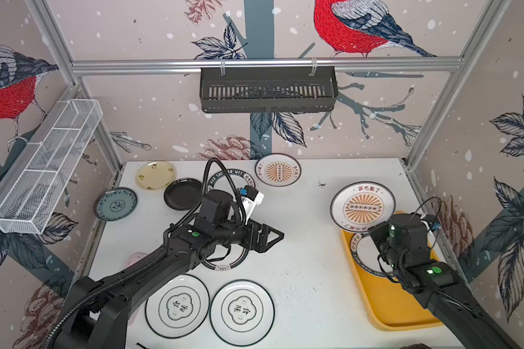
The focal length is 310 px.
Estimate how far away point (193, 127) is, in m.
1.14
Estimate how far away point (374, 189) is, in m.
0.90
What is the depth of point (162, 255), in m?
0.54
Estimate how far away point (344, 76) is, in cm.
100.1
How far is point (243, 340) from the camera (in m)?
0.80
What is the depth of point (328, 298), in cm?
88.5
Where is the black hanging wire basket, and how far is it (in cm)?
(221, 90), 95.5 cm
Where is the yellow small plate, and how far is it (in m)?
(151, 175), 1.186 m
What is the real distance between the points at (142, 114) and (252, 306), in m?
0.75
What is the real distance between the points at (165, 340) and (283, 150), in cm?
78.4
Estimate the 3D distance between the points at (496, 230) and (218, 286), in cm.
77.5
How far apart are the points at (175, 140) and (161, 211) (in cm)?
28.9
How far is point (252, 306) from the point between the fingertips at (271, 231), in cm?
23.0
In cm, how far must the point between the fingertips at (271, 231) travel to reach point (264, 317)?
24.3
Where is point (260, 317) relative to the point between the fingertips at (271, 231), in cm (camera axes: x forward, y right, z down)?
3.3, -2.9, 23.9
